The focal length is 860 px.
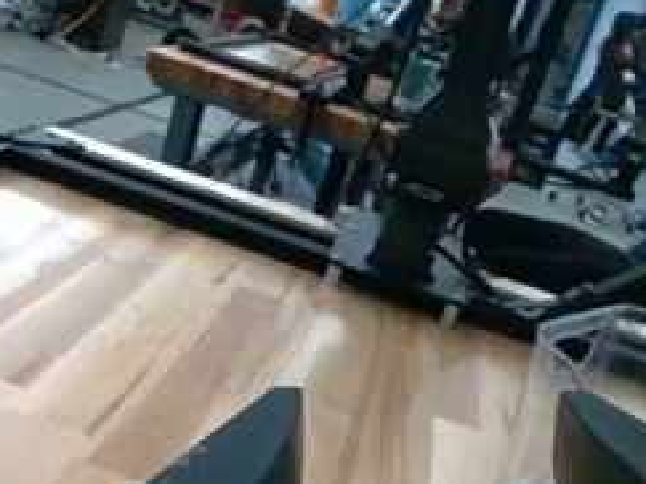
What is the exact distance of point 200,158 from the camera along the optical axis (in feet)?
7.229

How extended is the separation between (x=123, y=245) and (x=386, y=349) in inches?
8.91

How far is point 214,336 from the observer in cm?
58.8

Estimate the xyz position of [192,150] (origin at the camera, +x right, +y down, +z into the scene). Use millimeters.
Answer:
(-298, -210, 2023)

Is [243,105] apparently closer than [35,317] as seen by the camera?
No

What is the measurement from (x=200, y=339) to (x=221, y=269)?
13.9 centimetres

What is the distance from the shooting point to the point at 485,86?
0.737m

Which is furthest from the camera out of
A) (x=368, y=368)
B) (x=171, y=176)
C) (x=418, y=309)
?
(x=171, y=176)

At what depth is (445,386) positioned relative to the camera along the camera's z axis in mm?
619

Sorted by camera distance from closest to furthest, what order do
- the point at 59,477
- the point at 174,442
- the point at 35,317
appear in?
1. the point at 59,477
2. the point at 174,442
3. the point at 35,317

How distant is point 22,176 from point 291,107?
110.2 centimetres

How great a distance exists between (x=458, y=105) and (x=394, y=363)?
0.804ft

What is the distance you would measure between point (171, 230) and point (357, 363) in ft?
0.788

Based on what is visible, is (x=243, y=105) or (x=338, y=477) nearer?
(x=338, y=477)

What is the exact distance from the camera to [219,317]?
2.036 ft

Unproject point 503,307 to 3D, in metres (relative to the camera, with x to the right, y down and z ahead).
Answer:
(0.163, 0.059, 0.764)

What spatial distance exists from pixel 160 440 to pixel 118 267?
0.753 ft

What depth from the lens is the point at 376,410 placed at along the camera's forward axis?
0.553 m

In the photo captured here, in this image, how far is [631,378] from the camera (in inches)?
29.53

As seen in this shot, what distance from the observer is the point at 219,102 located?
186.9cm

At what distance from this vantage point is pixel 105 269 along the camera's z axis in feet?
2.096

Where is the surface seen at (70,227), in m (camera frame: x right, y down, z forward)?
(-0.201, -0.011, 0.699)

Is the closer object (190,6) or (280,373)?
(280,373)
